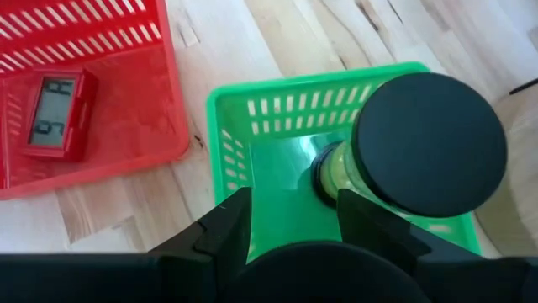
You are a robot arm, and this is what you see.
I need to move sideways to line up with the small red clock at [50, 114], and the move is 16 cm left.
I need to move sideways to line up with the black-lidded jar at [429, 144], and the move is 4 cm right.
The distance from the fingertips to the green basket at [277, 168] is 7 cm.
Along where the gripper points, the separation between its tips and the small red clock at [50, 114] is 8 cm.
